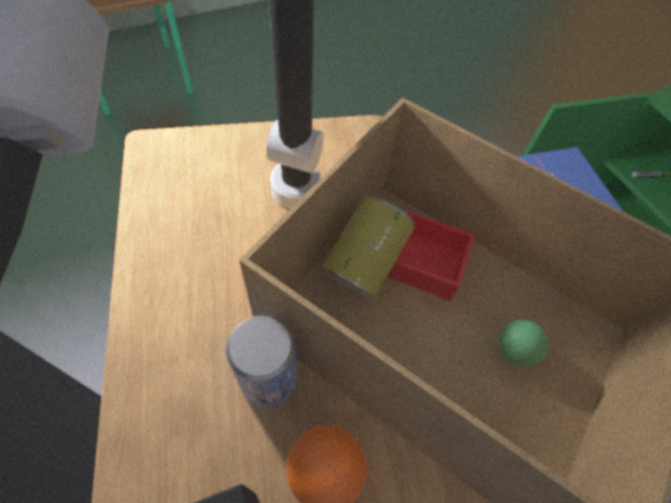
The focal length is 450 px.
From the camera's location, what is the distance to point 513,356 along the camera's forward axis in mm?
528

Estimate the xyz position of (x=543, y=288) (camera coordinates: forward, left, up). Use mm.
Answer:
(621, -291, -51)

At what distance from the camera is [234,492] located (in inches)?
13.82

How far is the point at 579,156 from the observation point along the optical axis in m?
0.769

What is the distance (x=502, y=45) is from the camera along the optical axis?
8.272 feet

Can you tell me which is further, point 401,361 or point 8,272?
point 8,272

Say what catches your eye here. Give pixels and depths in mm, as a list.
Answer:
- ball [524, 343]: 519 mm
- can [369, 246]: 519 mm
- tray [434, 257]: 633 mm

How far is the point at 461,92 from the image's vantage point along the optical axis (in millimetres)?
2281

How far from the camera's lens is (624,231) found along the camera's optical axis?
0.494m

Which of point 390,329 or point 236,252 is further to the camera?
point 236,252

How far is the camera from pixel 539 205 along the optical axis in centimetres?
53.9

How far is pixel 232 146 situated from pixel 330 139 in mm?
161

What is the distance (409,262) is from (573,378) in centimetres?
25.3

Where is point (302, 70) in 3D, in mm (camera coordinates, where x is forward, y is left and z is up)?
(482, 35, 195)

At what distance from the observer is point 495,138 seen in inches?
83.46

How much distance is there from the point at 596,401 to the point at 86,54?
0.612m

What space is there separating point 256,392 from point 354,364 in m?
0.107
